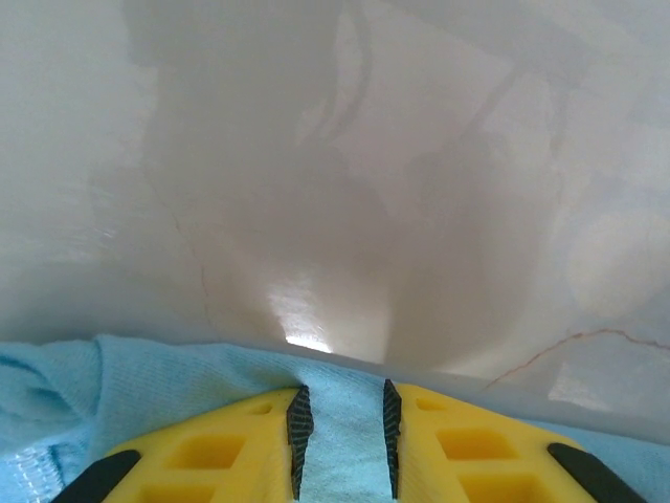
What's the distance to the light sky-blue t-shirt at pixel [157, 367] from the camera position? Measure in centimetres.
7.3 centimetres

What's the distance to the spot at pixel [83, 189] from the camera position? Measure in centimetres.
6.5 centimetres

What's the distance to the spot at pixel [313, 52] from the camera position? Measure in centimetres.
6.3 centimetres

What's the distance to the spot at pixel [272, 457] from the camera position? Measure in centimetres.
6.6 centimetres

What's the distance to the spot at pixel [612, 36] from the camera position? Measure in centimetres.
7.1 centimetres

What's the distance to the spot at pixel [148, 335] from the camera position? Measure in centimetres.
7.8 centimetres

